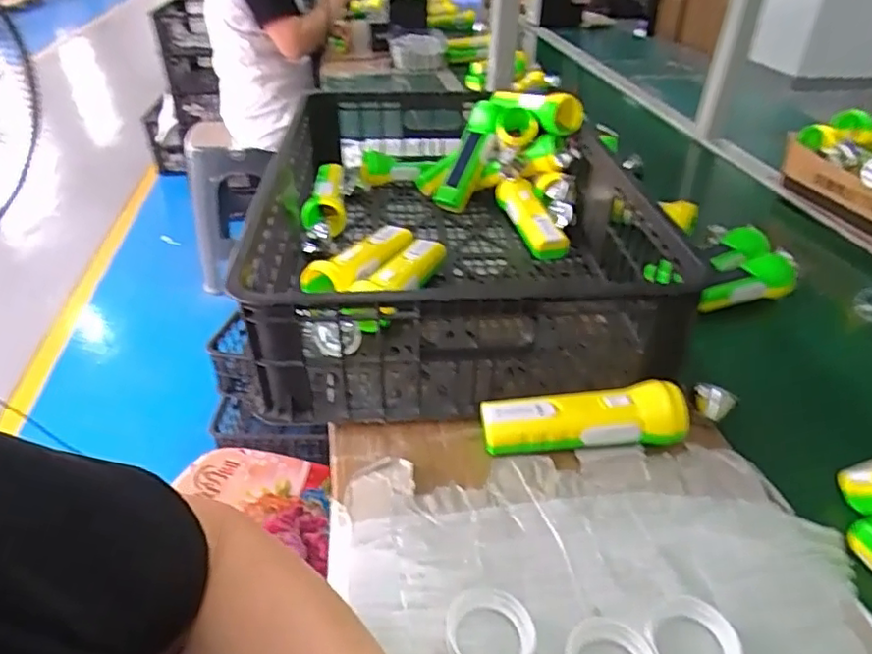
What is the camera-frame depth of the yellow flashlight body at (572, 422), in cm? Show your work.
Edge pixels: (481, 422), (689, 410)
Actual span across the line of sight ≈ 17.5 cm
Span in the image = √((689 - 481)² + (422 - 410)²) = 208 px
Focal length ≈ 600 px
Depth = focal length × actual span / span in the image = 600 × 17.5 / 208 = 50.5 cm
